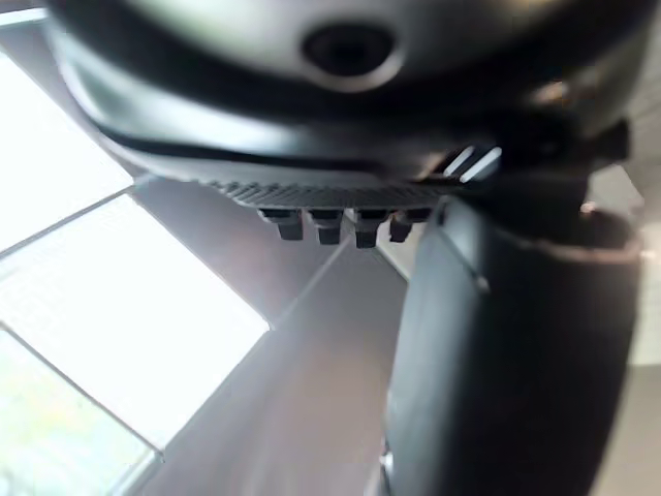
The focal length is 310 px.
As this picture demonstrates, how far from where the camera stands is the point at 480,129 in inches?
1.88

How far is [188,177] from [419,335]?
57 millimetres

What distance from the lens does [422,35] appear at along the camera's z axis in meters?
0.040

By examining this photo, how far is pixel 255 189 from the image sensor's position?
0.070m

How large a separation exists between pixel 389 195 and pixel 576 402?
0.049 meters

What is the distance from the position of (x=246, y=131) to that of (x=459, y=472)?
70mm

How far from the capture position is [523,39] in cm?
4.0

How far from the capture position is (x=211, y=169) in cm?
5.8

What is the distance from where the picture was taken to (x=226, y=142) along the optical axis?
0.168 feet

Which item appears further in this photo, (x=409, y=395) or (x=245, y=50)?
(x=409, y=395)

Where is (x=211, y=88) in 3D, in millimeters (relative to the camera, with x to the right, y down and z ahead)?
(-19, -26, 45)

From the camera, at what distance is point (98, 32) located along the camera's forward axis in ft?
0.127

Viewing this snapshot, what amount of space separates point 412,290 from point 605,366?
0.114ft

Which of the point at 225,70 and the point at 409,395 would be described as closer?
the point at 225,70

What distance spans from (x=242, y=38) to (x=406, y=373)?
2.62 inches

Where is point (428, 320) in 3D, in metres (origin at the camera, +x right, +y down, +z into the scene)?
(0.017, 0.011, 0.061)

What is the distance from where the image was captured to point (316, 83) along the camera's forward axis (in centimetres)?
4.4

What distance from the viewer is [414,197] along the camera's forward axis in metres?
0.068

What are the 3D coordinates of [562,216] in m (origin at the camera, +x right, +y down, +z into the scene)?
(0.035, -0.008, 0.049)

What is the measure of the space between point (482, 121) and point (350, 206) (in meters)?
0.038
